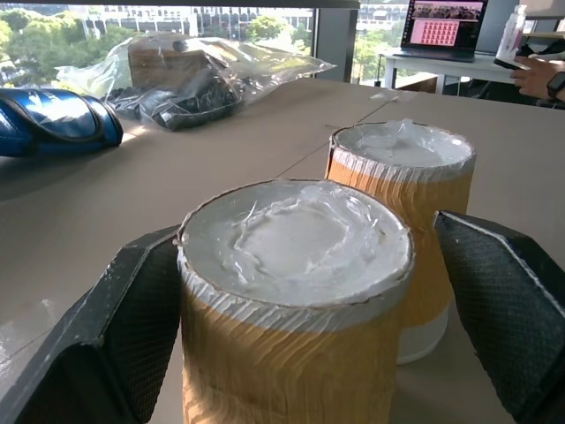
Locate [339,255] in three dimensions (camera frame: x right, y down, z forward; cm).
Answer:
(1.3, 0.9, 7.6)

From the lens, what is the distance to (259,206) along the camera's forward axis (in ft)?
0.309

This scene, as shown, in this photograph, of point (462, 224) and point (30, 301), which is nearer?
point (462, 224)

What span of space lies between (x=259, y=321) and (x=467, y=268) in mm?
51

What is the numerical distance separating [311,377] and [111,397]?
1.40 inches

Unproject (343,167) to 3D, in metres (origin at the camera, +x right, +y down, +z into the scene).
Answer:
(0.022, -0.017, 0.124)

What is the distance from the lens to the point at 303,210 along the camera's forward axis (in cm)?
9.3

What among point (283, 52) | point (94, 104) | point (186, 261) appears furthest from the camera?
point (283, 52)

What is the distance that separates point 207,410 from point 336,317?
3.9 cm

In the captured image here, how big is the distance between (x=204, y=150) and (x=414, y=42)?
1203 millimetres

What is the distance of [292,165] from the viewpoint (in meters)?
0.303

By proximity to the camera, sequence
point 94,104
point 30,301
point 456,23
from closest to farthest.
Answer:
point 30,301 → point 94,104 → point 456,23

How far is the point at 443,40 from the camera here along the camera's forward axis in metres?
1.210

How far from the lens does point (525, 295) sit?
63 millimetres

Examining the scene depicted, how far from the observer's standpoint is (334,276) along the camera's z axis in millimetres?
70

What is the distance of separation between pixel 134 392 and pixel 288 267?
3.8 centimetres

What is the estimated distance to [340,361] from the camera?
0.064 meters

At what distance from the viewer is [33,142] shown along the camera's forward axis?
0.265m

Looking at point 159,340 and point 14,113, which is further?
point 14,113

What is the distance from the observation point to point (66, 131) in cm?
28.7

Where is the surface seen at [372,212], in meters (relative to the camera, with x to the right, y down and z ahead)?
(0.024, 0.000, 0.091)

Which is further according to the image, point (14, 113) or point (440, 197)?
point (14, 113)

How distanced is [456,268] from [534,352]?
2.9cm
